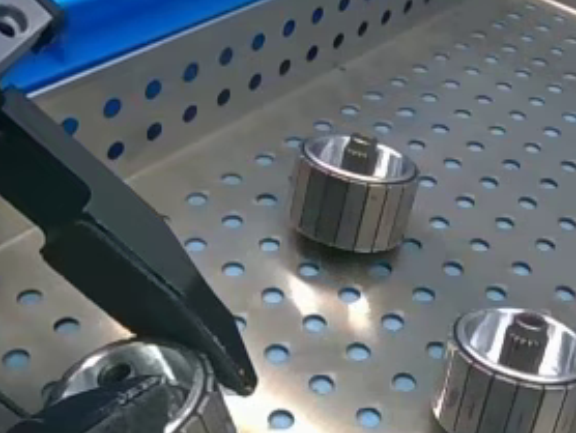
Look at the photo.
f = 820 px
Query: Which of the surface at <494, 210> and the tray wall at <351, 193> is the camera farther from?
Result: the surface at <494, 210>
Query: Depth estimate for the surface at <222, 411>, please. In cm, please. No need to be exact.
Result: about 19 cm
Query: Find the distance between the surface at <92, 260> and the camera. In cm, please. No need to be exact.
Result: about 18 cm
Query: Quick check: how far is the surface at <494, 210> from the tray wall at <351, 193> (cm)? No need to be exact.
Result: about 7 cm
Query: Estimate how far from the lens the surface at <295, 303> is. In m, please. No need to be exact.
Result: about 0.24 m
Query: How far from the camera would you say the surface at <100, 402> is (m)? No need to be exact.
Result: about 0.09 m
